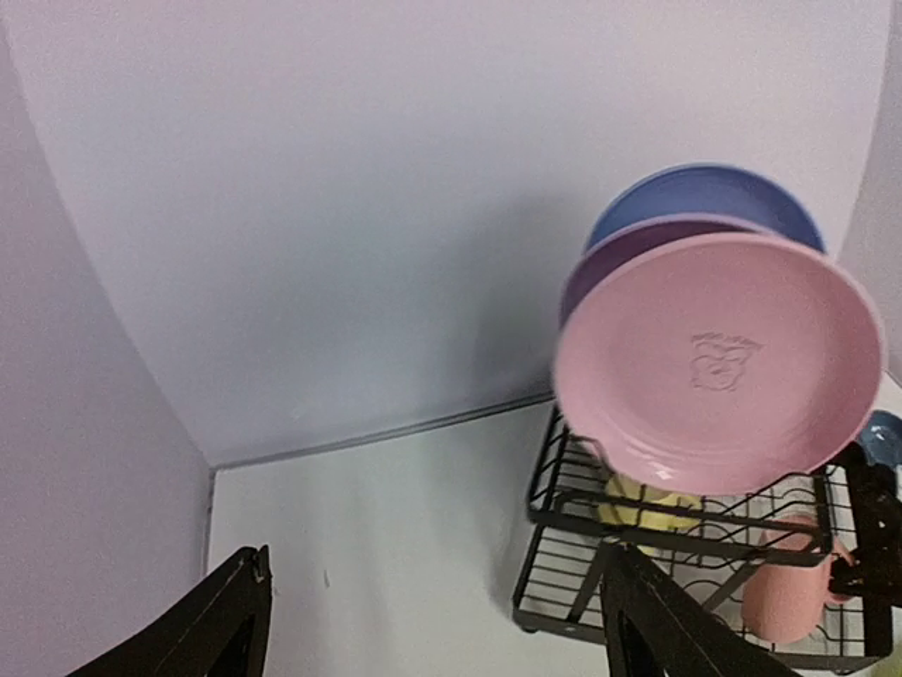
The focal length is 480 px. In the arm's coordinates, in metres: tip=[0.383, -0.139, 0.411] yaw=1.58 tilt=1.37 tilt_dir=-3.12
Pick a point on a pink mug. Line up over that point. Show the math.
Pink mug: pixel (784, 598)
Going straight down, the gripper lands: below the picture
Gap right in the picture ~ 0.267 m
Gap up in the picture ~ 0.051 m
Picture right, in the arm's axes = (cos(yaw), sin(yaw)) = (cos(1.58), sin(1.58)) = (-0.009, 1.000)
Picture up, in the arm's axes = (-sin(yaw), cos(yaw)) = (-1.000, -0.009)
Move = gap right * picture right + gap up * picture up = 0.267 * (-0.009, 1.000) + 0.051 * (-1.000, -0.009) = (-0.053, 0.267) m
Goal = tip + move = (0.383, -0.139) + (-0.053, 0.267) = (0.330, 0.128) m
Length of the move = sqrt((-0.053)**2 + 0.267**2) = 0.272 m
Already lined up (within 0.02 m)? 0.272 >= 0.02, so no
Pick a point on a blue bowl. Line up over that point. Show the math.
Blue bowl: pixel (709, 189)
Going straight down, the gripper lands: below the picture
Gap right in the picture ~ 0.174 m
Gap up in the picture ~ 0.225 m
Picture right, in the arm's axes = (cos(yaw), sin(yaw)) = (cos(1.58), sin(1.58)) = (-0.009, 1.000)
Picture up, in the arm's axes = (-sin(yaw), cos(yaw)) = (-1.000, -0.009)
Move = gap right * picture right + gap up * picture up = 0.174 * (-0.009, 1.000) + 0.225 * (-1.000, -0.009) = (-0.227, 0.172) m
Goal = tip + move = (0.383, -0.139) + (-0.227, 0.172) = (0.156, 0.033) m
Length of the move = sqrt((-0.227)**2 + 0.172**2) = 0.285 m
Already lined up (within 0.02 m)? 0.285 >= 0.02, so no
